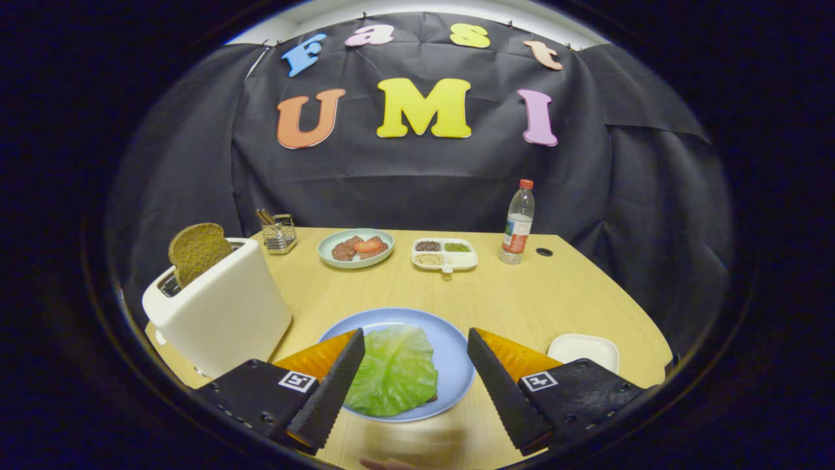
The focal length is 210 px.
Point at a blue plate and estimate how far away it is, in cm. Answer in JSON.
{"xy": [447, 340], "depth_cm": 25.5}
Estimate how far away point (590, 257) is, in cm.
83.4
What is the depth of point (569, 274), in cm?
44.7
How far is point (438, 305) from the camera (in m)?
0.355
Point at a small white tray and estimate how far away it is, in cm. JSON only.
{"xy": [459, 260], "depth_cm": 49.9}
